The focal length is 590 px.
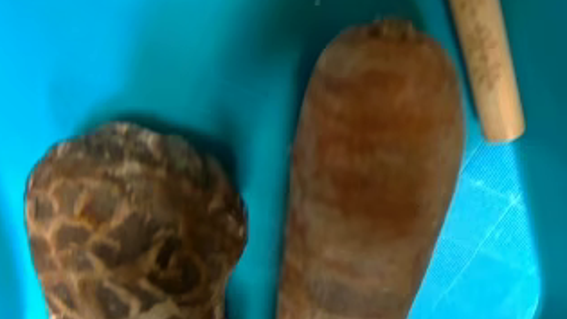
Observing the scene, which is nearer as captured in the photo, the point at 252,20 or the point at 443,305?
the point at 252,20

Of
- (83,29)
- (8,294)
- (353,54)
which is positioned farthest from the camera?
(8,294)

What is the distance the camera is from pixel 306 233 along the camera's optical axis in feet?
0.295

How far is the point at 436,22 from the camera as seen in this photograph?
0.095m

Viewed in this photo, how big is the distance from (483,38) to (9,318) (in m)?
0.118

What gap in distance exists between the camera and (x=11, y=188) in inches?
4.71

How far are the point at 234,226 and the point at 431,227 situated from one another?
35 mm

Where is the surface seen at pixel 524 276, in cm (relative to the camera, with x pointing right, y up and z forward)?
(5.0, -2.4, 11.6)

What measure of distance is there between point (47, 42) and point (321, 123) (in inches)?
2.09

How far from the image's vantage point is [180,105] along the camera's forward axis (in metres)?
0.108

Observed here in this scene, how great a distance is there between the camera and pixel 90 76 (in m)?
0.107

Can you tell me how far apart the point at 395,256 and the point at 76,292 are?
0.172ft

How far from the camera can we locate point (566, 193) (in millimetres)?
99

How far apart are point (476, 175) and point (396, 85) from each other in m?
0.038

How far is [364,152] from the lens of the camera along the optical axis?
0.080m

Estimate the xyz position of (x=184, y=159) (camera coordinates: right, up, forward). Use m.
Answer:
(-0.016, 0.000, 0.099)

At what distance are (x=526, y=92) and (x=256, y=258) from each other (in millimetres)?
61

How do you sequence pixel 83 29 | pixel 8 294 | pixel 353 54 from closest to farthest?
pixel 353 54
pixel 83 29
pixel 8 294

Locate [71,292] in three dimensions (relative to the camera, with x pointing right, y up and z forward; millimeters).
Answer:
(-35, -22, 99)

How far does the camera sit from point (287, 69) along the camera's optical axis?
102mm

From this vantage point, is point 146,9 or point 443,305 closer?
point 146,9

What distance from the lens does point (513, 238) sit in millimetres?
112
